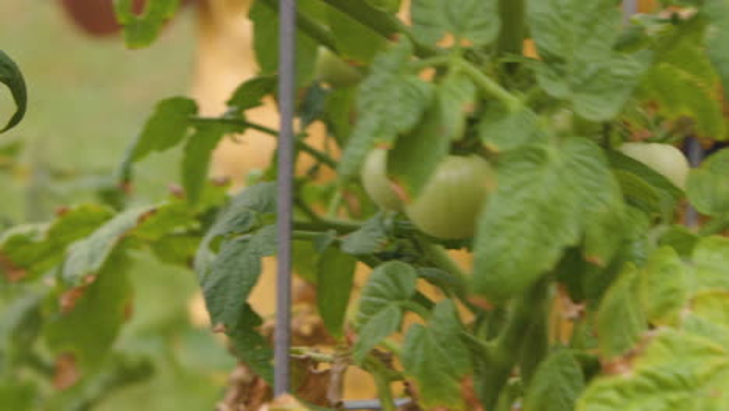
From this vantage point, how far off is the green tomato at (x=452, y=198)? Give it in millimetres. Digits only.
785
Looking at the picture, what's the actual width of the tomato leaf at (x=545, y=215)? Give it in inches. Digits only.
2.7
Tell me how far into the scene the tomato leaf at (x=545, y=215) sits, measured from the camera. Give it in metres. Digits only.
0.715
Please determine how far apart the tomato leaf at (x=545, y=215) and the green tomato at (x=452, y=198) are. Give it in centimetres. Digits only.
8.1
